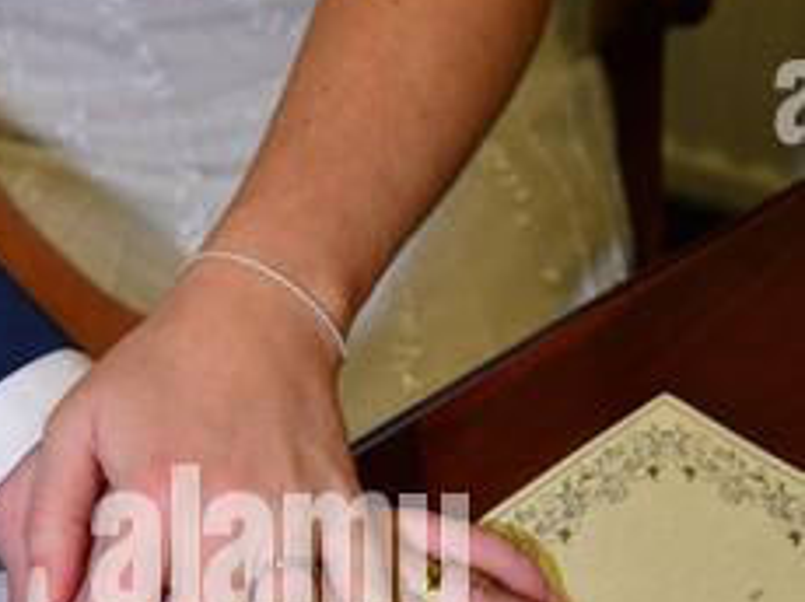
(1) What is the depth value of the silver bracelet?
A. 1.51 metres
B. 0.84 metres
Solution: B. 0.84 metres
